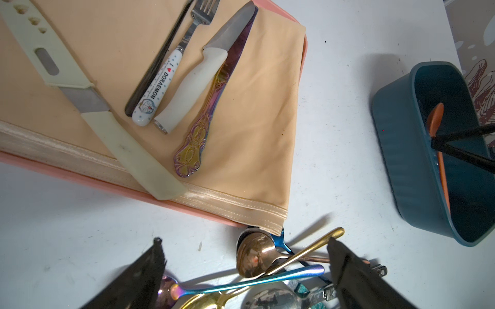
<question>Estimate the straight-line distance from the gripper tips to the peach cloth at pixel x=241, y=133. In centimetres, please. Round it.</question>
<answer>Looks like 13 centimeters.</answer>
